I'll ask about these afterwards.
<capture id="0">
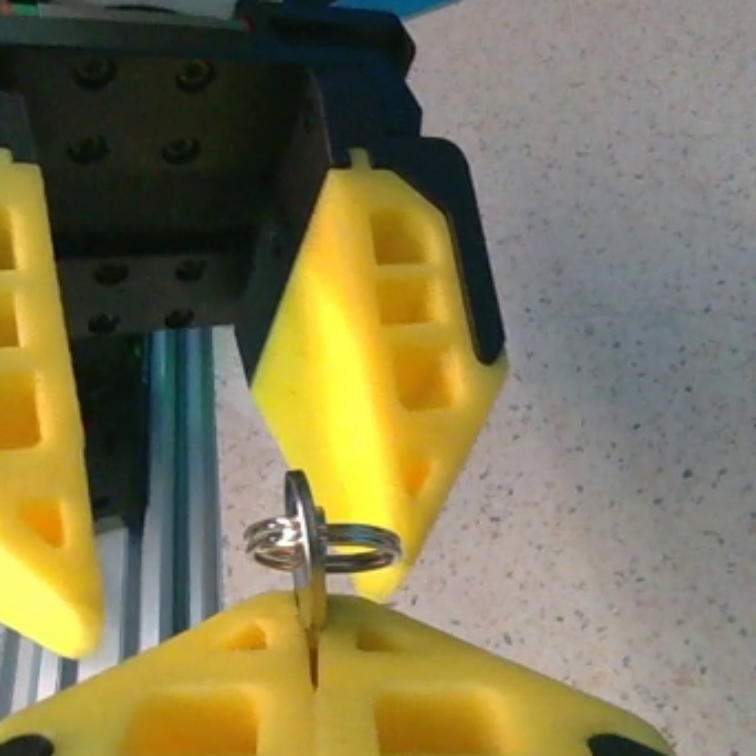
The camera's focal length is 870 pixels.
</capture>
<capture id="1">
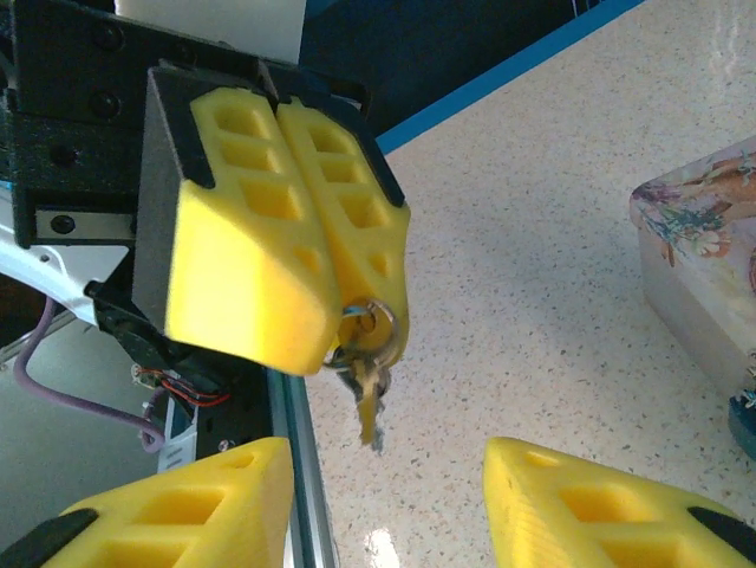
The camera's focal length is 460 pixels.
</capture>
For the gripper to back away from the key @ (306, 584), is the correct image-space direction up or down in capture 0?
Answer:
down
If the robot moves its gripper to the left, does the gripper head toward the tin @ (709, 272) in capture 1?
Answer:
no
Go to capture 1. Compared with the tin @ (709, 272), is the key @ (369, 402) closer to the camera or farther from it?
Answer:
closer
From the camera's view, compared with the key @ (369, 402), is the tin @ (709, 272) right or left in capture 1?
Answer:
right
